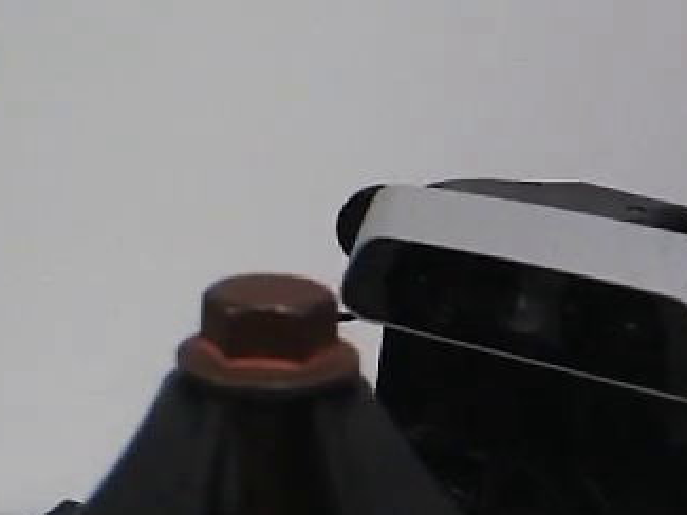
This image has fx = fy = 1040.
[INFO] sensor-to-point (85, 218) distance (inches): 28.4
[INFO] farther object (point (521, 313) | point (489, 136)): point (489, 136)
[INFO] distance camera to point (461, 288) (inches): 8.4
[INFO] distance between point (489, 136) and point (521, 313) (inches): 18.5
[INFO] distance between point (85, 218) and point (461, 288) (inches): 21.7
[INFO] point (476, 203) z-depth (inches): 8.4
